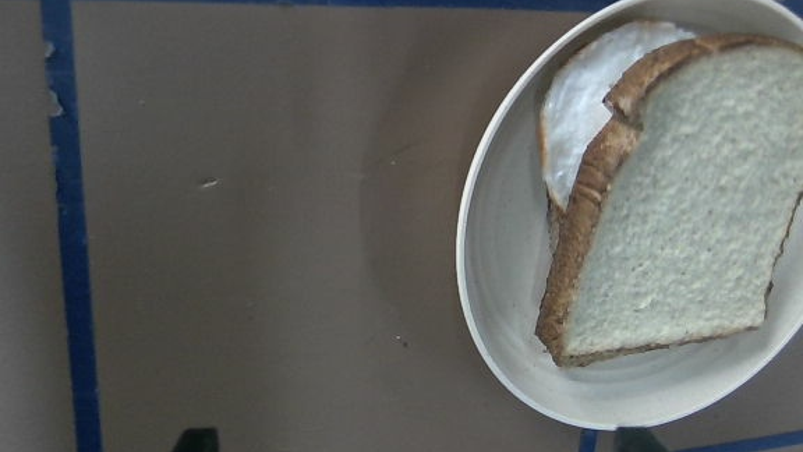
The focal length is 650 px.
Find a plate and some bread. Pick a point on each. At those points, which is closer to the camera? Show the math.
Plate: pixel (658, 385), depth ≈ 31.7 cm
Bread: pixel (683, 202), depth ≈ 25.8 cm
Depths: 25.8 < 31.7
Answer: bread
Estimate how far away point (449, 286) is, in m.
0.290
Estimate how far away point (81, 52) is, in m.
0.228
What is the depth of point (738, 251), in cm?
27.9
